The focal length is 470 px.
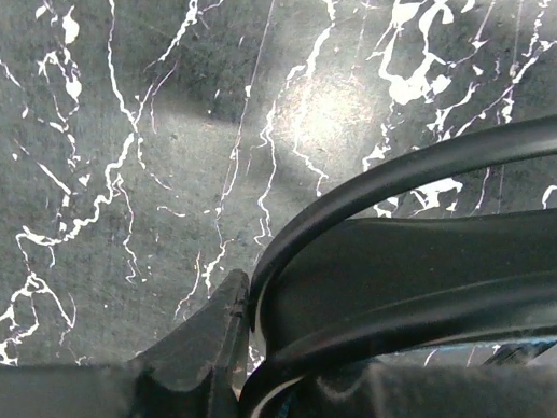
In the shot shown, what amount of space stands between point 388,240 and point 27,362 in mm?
258

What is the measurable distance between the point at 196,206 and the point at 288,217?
0.144ft

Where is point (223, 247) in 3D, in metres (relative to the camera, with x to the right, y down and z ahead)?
(-0.028, 0.019, 0.234)

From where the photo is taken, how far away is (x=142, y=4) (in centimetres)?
17.1

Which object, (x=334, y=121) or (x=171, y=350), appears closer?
(x=171, y=350)

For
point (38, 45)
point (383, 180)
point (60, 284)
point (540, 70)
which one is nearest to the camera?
point (383, 180)

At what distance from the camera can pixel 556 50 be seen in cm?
19.1

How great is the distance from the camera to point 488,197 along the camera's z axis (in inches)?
9.01

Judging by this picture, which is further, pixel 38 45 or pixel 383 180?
pixel 38 45

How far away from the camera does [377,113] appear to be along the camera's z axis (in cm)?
20.1

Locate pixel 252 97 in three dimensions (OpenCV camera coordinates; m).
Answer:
(-0.011, -0.045, 0.193)

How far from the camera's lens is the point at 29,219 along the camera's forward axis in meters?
0.22

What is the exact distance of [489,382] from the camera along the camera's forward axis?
33 mm

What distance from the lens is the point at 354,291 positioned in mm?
92

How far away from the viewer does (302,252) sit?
0.11 metres

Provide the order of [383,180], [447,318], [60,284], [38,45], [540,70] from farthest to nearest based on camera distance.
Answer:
1. [60,284]
2. [540,70]
3. [38,45]
4. [383,180]
5. [447,318]

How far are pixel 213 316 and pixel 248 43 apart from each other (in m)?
0.12

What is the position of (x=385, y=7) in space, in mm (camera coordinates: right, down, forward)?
(40, -75, 178)

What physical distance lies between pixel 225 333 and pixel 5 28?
149 mm

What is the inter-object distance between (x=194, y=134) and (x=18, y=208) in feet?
0.30

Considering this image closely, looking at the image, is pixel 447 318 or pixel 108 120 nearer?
pixel 447 318

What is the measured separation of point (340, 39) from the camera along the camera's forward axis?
0.18 m

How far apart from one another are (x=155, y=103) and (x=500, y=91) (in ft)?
0.47
